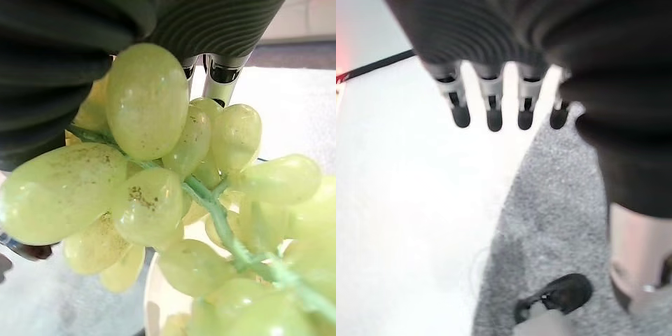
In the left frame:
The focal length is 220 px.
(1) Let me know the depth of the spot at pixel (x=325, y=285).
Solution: approximately 2.7 inches
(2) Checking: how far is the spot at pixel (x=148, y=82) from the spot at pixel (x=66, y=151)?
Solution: approximately 1.3 inches
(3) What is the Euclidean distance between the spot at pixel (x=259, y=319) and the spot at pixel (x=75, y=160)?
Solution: approximately 3.0 inches
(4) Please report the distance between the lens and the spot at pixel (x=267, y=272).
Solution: approximately 3.3 inches
